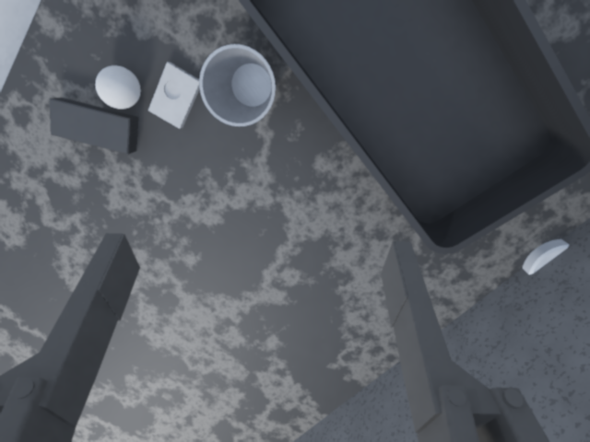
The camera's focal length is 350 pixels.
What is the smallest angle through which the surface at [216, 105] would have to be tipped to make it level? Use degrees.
81
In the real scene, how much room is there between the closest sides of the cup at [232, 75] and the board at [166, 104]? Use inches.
1.3
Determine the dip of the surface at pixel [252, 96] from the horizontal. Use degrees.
0
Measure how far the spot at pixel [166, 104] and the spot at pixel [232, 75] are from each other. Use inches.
3.7
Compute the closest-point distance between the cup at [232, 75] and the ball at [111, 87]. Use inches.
4.0
